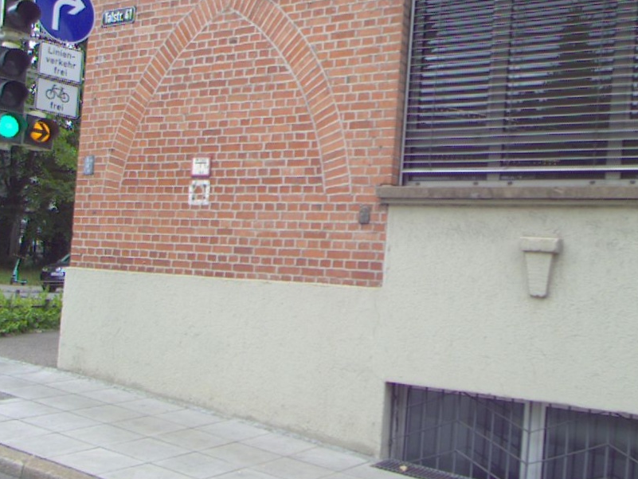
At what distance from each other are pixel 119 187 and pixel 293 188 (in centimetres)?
225

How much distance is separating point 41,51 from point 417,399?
15.3 ft

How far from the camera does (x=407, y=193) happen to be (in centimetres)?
640

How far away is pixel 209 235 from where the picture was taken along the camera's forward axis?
7.67 meters

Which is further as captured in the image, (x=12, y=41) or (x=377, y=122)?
(x=12, y=41)

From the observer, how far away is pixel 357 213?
681 centimetres

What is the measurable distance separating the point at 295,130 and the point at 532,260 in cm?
252

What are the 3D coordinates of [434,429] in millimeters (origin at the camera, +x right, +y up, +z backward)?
(1104, -1742, -7380)

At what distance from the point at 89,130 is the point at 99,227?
3.39 ft

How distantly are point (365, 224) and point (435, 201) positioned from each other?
71 centimetres

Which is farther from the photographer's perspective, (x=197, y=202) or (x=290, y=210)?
(x=197, y=202)

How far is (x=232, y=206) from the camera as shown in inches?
297

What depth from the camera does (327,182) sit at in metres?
6.97

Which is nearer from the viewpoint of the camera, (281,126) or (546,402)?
(546,402)

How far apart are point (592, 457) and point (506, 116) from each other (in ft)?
8.67

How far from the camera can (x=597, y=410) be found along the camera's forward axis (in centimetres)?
549

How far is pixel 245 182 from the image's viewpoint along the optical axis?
7476 millimetres

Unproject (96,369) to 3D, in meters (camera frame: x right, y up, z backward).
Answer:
(-2.33, -1.31, -8.26)

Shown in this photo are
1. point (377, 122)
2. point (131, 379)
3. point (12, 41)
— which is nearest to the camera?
point (377, 122)

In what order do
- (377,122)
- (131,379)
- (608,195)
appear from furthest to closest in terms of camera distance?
(131,379) > (377,122) > (608,195)

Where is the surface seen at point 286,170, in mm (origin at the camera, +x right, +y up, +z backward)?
(-299, 605, -7231)

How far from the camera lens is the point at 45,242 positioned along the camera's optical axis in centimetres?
4442

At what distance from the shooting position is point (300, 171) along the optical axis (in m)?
7.15
